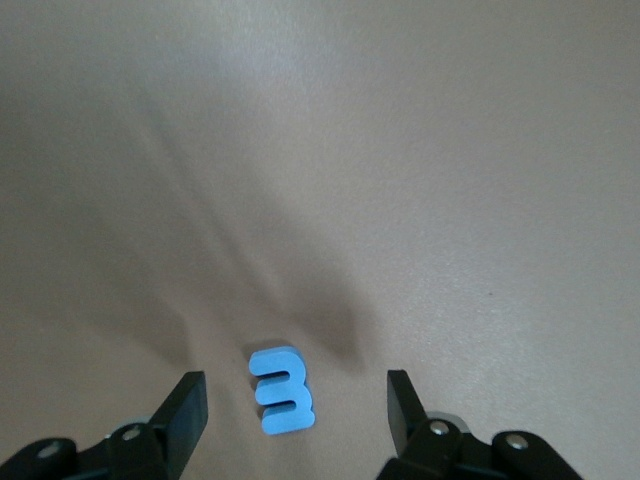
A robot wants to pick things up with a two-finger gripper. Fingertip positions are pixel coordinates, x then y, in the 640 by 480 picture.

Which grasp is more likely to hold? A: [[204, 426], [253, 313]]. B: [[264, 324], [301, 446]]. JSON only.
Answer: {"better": "B", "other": "slips"}

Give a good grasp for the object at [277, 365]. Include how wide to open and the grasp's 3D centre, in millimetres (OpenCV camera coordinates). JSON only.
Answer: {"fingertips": [[234, 396], [333, 376]], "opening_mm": 46, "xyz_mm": [-18, 66, 177]}

